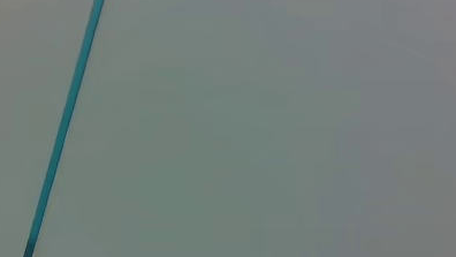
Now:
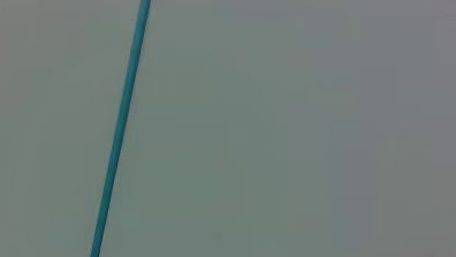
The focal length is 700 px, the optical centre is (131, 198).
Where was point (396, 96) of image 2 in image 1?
[337, 84]
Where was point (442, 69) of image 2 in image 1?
[381, 63]
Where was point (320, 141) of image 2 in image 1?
[263, 121]
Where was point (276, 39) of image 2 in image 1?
[230, 20]
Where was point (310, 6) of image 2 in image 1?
out of view
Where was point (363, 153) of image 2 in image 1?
[302, 136]
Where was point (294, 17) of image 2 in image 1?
[248, 1]
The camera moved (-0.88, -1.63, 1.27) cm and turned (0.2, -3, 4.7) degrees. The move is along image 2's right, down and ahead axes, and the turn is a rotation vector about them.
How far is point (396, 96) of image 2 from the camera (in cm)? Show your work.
In image 1: (337, 84)
Lens distortion: small
Without the rotation = (337, 84) rotated by (-0.2, 3, -4.7) degrees = (367, 66)
Disparity in y = 66 - 96 = -30 px
Pixels from centre = 66 - 198 = -132 px
Depth = (focal length * move down - pixels from centre * move ahead) / disparity = (700 * (-1.63) - (-132) * 1.27) / (-30) = (-1141 - (-167.64)) / (-30) = -973.36 / (-30) = 32.4 cm
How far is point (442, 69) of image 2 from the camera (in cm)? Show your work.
In image 1: (381, 63)
Lens distortion: small
Without the rotation = (381, 63) rotated by (-0.2, 3, -4.7) degrees = (411, 41)
Disparity in x = 411 - 442 = -31 px
Pixels from centre = 411 - 131 = 280 px
Depth = (focal length * move right - pixels from centre * move ahead) / disparity = (700 * (-0.88) - 280 * 1.27) / (-31) = (-616 - 355.6) / (-31) = -971.6 / (-31) = 31.3 cm
